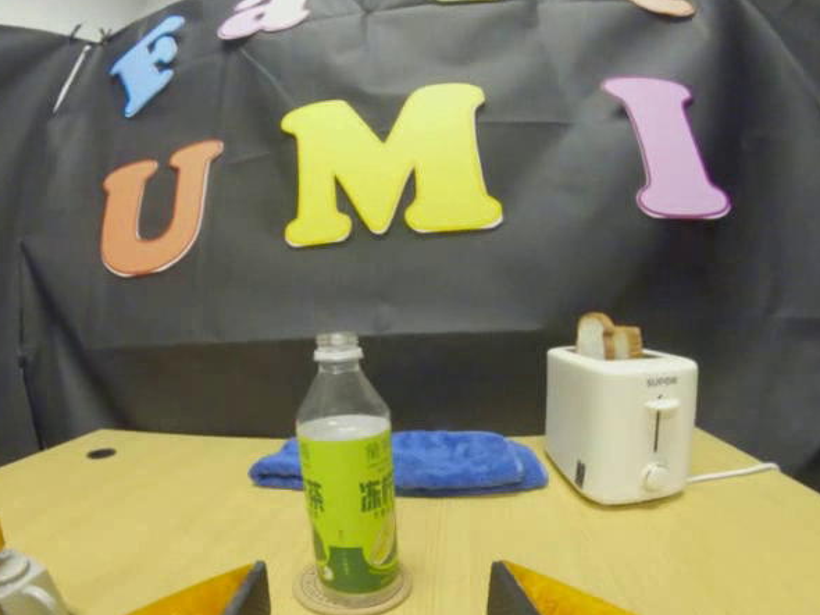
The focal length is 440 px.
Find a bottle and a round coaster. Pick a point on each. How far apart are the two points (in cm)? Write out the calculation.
Bottle: pixel (341, 420), depth ≈ 26.5 cm
Round coaster: pixel (309, 590), depth ≈ 30.6 cm
Difference across the image ≈ 16.3 cm
Depth difference = 30.6 - 26.5 = 4.1 cm
Total distance = √(difference across the image² + depth difference²) = √(16.3² + 4.1²) = 16.8 cm
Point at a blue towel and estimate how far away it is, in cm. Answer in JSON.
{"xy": [445, 462], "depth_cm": 51.1}
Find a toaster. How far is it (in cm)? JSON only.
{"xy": [619, 400], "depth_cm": 38.1}
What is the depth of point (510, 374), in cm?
64.3
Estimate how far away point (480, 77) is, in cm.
59.3
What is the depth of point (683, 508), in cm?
37.2
